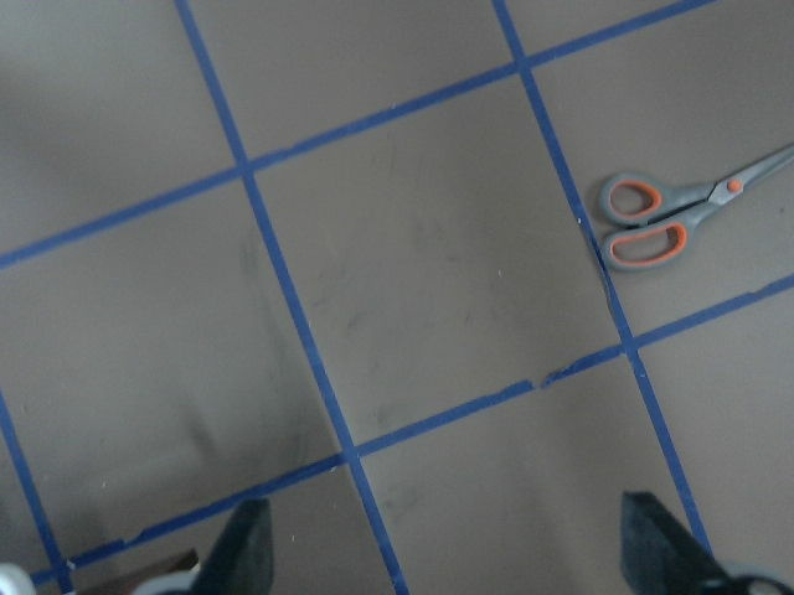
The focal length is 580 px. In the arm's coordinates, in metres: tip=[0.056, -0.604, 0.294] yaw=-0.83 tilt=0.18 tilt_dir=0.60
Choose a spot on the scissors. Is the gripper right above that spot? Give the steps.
Scissors: pixel (674, 211)
Going straight down, the gripper lands at: (410, 400)
Error right in the image ~ 0.215 m
Error up in the image ~ 0.148 m
Image right, in the arm's axes = (cos(yaw), sin(yaw)) = (cos(-0.83), sin(-0.83)) = (0.675, -0.738)
Image up, in the arm's axes = (-sin(yaw), cos(yaw)) = (0.738, 0.675)
Move = error right * image right + error up * image up = 0.215 * (0.675, -0.738) + 0.148 * (0.738, 0.675) = (0.254, -0.059) m
New position = tip + move = (0.056, -0.604) + (0.254, -0.059) = (0.310, -0.663) m
Distance to move = sqrt(0.254**2 + (-0.059)**2) = 0.261 m
Lined up (within 0.02 m)? 0.261 >= 0.02, so no
